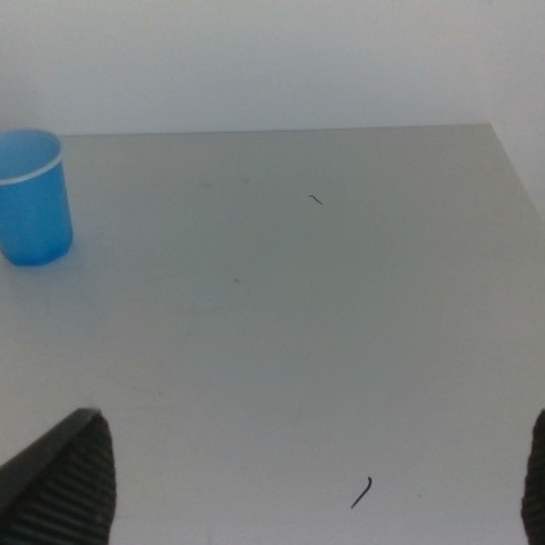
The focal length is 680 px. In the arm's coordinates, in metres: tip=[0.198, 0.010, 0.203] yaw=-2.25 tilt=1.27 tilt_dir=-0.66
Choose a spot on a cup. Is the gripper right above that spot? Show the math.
Cup: at (18, 197)
Spot straight below the gripper: below the picture
Gap right in the picture ~ -0.188 m
Gap up in the picture ~ 0.306 m
Picture right, in the arm's axes = (cos(yaw), sin(yaw)) = (cos(-2.25), sin(-2.25)) = (-0.628, -0.778)
Picture up, in the arm's axes = (-sin(yaw), cos(yaw)) = (0.778, -0.628)
Move = gap right * picture right + gap up * picture up = -0.188 * (-0.628, -0.778) + 0.306 * (0.778, -0.628) = (0.356, -0.046) m
Target = tip + move = (0.198, 0.010) + (0.356, -0.046) = (0.554, -0.036) m
Length of the move = sqrt(0.356**2 + (-0.046)**2) = 0.359 m
Lined up (within 0.02 m)? 0.359 >= 0.02, so no
